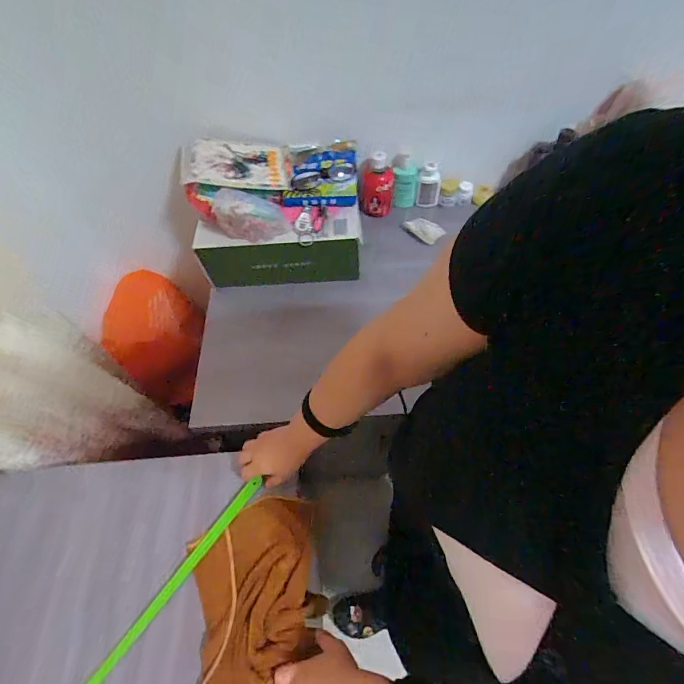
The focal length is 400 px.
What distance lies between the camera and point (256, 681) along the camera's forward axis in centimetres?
50.0

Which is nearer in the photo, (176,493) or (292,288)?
(176,493)

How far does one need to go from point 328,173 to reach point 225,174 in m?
0.20

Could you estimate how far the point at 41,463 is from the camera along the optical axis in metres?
0.68

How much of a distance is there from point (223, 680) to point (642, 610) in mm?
530

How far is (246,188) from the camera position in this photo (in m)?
0.75

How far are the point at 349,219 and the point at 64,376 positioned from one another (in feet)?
1.87

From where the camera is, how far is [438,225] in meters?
0.87

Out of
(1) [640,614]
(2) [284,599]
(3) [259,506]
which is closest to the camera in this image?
(1) [640,614]

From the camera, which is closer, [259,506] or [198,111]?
[259,506]

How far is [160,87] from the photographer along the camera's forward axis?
735 millimetres

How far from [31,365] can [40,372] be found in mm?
22

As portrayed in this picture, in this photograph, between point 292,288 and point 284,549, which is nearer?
point 284,549

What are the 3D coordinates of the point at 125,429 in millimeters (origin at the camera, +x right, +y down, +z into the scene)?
(-475, 192, 868)

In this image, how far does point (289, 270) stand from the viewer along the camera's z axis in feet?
2.68

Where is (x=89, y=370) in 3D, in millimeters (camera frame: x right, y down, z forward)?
(-445, 51, 696)

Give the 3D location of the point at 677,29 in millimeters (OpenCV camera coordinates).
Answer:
(565, -526, 666)

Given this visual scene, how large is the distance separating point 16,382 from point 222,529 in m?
0.40

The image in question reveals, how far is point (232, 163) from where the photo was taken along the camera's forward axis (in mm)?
764

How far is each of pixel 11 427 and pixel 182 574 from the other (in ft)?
1.21

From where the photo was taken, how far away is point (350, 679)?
427 mm

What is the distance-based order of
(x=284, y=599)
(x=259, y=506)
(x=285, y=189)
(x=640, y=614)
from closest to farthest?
(x=640, y=614), (x=284, y=599), (x=259, y=506), (x=285, y=189)

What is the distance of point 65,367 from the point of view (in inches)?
25.89
